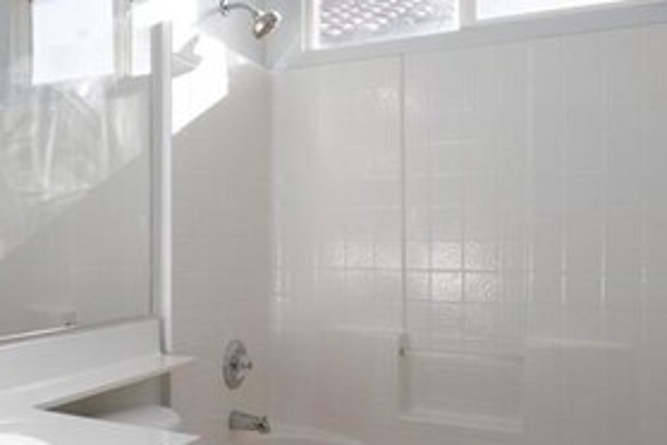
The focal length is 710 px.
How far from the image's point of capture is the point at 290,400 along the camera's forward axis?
2838 mm

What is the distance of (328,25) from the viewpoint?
9.68 ft

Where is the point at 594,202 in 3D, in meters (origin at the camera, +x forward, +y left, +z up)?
(2.59, -0.82, 0.06)

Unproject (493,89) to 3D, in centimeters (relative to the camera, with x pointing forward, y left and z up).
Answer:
(269, -53, 47)

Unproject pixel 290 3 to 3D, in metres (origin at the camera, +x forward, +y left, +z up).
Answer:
(2.91, 0.19, 0.89)

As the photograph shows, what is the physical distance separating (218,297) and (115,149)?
0.72 metres

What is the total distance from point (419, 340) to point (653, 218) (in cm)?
84

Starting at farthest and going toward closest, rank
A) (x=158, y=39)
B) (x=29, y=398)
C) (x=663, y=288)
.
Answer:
1. (x=663, y=288)
2. (x=158, y=39)
3. (x=29, y=398)

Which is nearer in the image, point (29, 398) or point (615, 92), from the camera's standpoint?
point (29, 398)

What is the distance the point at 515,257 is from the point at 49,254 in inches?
64.6

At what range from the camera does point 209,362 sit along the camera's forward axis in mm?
2362

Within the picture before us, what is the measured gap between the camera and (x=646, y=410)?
8.31 feet

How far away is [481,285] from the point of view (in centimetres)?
268

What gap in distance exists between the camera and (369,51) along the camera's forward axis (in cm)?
285

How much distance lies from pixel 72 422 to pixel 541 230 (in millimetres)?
1838

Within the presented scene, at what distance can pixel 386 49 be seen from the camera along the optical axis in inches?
111

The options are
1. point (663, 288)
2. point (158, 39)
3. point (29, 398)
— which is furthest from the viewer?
point (663, 288)

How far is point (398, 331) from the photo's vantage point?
2726mm

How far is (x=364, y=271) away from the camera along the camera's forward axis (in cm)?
277

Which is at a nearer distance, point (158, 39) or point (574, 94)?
point (158, 39)

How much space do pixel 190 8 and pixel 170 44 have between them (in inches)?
10.6

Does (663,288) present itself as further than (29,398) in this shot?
Yes

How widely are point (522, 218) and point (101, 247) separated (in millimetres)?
1481
